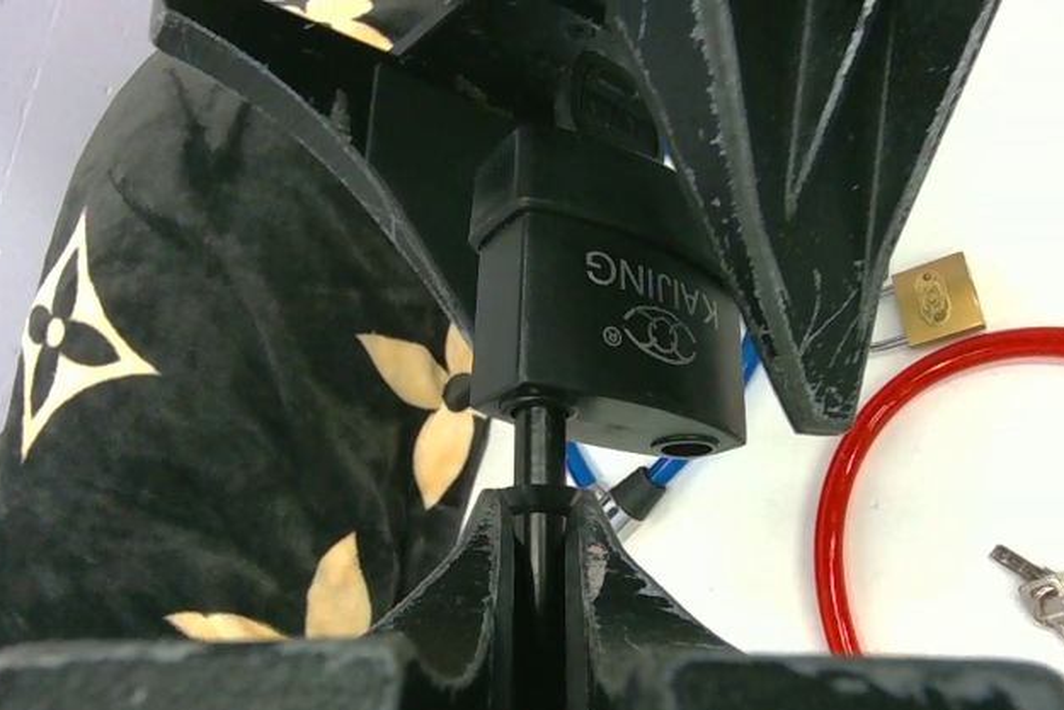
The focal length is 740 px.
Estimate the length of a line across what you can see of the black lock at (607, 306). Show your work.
Physical size ≈ 5.3 cm
Edge pixels: (607, 145), (607, 446)
Size in the image = 446 - 145 = 301 px
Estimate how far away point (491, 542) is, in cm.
11.0
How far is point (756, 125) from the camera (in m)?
0.096
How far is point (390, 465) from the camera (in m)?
0.477
